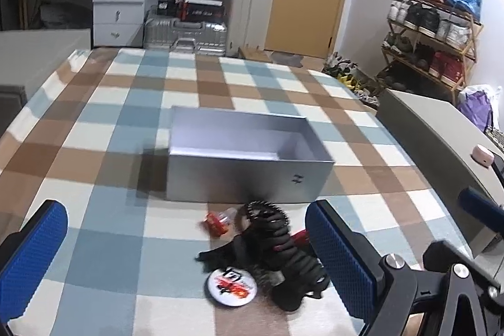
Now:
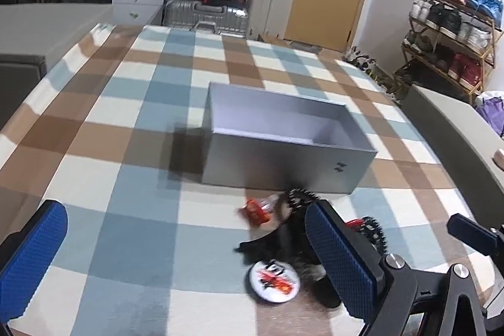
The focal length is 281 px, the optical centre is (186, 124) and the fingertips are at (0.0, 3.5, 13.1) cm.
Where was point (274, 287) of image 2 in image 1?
[231, 292]
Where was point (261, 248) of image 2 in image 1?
[219, 257]
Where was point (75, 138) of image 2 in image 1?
[53, 162]
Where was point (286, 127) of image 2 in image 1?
[250, 143]
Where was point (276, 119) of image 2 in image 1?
[238, 137]
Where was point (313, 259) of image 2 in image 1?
[271, 266]
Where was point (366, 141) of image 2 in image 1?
[324, 152]
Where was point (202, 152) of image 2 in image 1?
[167, 172]
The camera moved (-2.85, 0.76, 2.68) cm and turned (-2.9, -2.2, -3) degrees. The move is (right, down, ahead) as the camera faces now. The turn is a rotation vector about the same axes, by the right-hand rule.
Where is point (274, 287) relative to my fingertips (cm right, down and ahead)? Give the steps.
Same point in image 1: (231, 292)
Lens distortion: too large to triangulate
Estimated depth ≈ 17.9 cm
Right of the camera ≈ 6.7 cm
Down from the camera ≈ 12.4 cm
Offset = (right, down, depth) − fingertips = (6.7, 12.4, 17.9) − (0.0, 3.5, 13.1) = (6.7, 8.9, 4.8) cm
Between the fingers? no
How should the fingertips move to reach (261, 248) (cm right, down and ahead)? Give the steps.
Same point in image 1: (219, 257)
Lens distortion: too large to triangulate
Estimated depth ≈ 20.5 cm
Right of the camera ≈ 6.1 cm
Down from the camera ≈ 10.0 cm
Offset = (right, down, depth) − fingertips = (6.1, 10.0, 20.5) − (0.0, 3.5, 13.1) = (6.1, 6.5, 7.4) cm
Between the fingers? no
